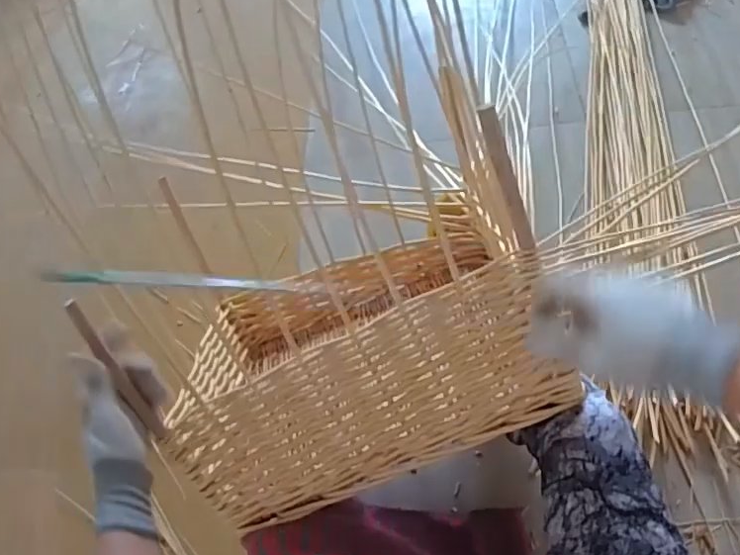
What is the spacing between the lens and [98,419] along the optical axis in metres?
0.479

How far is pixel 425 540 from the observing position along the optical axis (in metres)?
0.880

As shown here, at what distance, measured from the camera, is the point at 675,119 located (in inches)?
42.54

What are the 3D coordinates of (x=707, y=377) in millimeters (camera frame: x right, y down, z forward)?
(207, 63, 333)

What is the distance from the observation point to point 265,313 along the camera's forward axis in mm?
948

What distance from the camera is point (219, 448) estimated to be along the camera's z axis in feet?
1.915

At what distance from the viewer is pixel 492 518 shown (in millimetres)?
885

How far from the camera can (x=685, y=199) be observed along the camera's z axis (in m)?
1.009

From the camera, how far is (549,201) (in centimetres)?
107.3

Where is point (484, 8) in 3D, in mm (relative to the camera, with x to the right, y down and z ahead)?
(244, -655, 1365)

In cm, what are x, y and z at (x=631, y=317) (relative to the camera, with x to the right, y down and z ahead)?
(16.8, 2.6, 36.9)

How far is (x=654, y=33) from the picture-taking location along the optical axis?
3.882 feet
